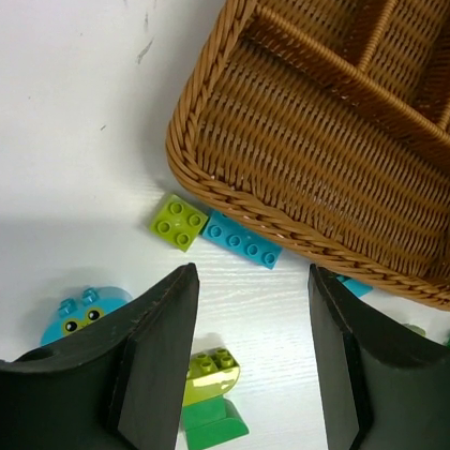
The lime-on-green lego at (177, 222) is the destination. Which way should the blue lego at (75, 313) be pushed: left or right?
right
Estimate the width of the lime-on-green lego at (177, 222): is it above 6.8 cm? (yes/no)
no
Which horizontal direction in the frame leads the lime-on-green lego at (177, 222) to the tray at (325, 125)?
right
